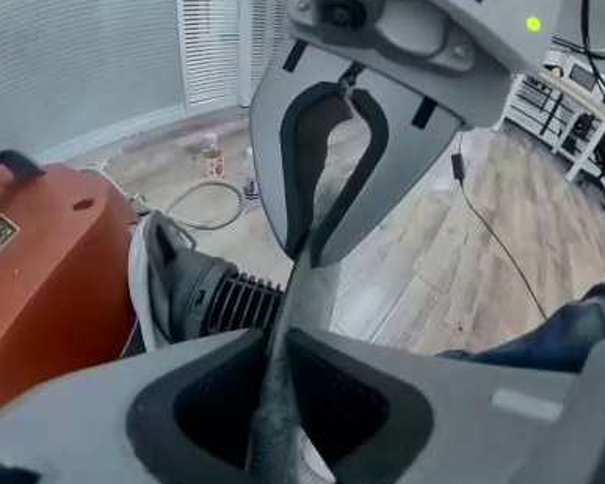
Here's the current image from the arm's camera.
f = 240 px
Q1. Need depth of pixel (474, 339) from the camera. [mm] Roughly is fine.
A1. 569

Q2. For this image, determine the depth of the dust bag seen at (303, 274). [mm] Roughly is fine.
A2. 132

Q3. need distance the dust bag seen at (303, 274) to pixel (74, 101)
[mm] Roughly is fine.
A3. 1235

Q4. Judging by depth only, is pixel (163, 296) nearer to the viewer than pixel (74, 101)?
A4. yep

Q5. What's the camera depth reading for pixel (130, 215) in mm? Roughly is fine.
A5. 156

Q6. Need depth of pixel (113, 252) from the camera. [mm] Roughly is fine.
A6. 104

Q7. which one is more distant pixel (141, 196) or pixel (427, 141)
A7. pixel (141, 196)

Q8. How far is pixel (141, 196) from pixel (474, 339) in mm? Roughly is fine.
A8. 1113

